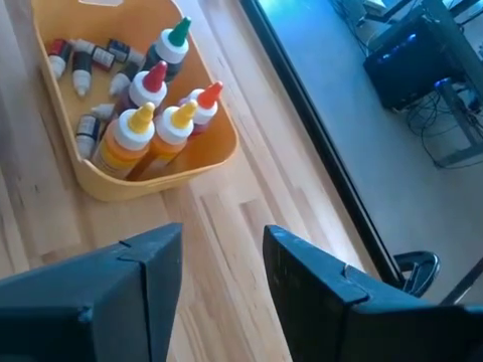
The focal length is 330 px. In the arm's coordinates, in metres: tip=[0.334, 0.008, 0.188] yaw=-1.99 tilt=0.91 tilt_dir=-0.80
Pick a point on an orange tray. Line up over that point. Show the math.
Orange tray: at (131, 21)
Where the gripper would land: (104, 301)
Offset right in the picture ≈ -0.018 m, ignoring height (the point only appears right of the landing spot because of the viewpoint)
Offset up in the picture ≈ 0.278 m
Picture right, in the arm's axes = (cos(yaw), sin(yaw)) = (cos(-1.99), sin(-1.99)) = (-0.407, -0.913)
Picture up, in the arm's axes = (-sin(yaw), cos(yaw)) = (0.913, -0.407)
Move = offset right × picture right + offset up × picture up = -0.018 × (-0.407, -0.913) + 0.278 × (0.913, -0.407) = (0.261, -0.097) m
New position = tip + move = (0.334, 0.008) + (0.261, -0.097) = (0.595, -0.089) m
Length of the move = √(0.261² + (-0.097)²) = 0.278 m
Lined up before the move (within 0.02 m)? 0.278 ≥ 0.02, so no
